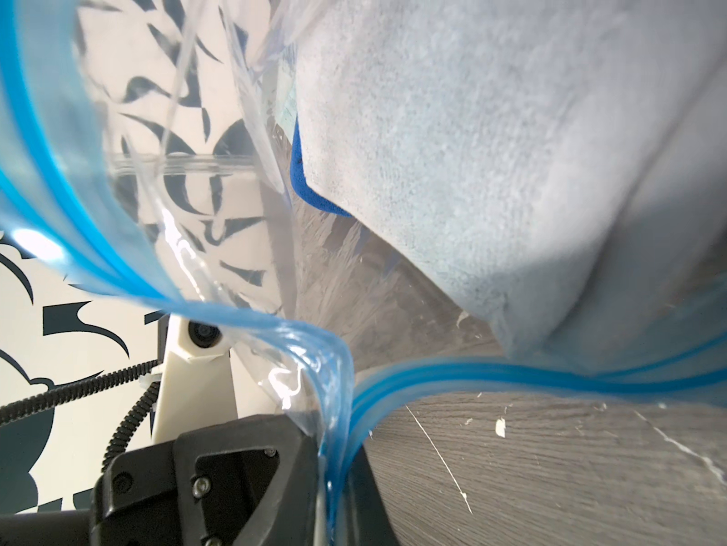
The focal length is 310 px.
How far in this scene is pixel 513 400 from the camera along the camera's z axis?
0.569ft

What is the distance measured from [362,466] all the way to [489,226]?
0.070 metres

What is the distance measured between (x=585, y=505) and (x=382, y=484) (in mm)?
239

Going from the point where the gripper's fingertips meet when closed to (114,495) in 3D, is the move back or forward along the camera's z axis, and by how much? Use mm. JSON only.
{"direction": "forward", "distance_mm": 19}

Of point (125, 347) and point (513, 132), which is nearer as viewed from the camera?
point (513, 132)

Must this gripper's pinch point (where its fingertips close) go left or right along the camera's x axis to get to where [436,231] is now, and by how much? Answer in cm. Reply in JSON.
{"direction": "right", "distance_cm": 2.8}

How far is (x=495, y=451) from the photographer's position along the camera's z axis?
0.189 m

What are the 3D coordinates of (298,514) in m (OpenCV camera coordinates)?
(-0.015, 0.052, 0.068)

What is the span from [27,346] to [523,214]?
2.700 feet

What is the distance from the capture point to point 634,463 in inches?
5.02

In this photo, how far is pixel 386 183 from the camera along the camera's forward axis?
11.0cm

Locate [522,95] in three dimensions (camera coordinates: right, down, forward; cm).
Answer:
(3.4, -3.6, 7.1)

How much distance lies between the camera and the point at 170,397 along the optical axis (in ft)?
0.508

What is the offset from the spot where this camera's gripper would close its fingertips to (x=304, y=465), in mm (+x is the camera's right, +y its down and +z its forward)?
(-12, -3, -12)

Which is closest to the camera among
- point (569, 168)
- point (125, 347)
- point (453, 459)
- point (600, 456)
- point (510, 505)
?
point (569, 168)

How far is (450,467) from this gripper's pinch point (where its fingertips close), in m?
0.169

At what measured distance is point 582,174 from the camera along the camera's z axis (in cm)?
7.1

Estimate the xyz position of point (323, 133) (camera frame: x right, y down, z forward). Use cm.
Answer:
(-1.9, -5.8, 13.5)

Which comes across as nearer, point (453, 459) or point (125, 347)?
point (453, 459)

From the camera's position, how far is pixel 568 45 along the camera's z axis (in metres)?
0.064

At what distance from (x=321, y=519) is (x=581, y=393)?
12.2 cm

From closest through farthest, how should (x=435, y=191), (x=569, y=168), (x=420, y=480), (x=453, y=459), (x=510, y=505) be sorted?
(x=569, y=168)
(x=435, y=191)
(x=510, y=505)
(x=453, y=459)
(x=420, y=480)

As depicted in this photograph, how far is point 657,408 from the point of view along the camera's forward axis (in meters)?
0.119

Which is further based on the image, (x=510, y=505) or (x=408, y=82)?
(x=510, y=505)

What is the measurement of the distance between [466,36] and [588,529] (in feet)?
0.620

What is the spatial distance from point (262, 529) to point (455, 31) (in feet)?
0.445

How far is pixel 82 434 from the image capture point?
0.513 meters
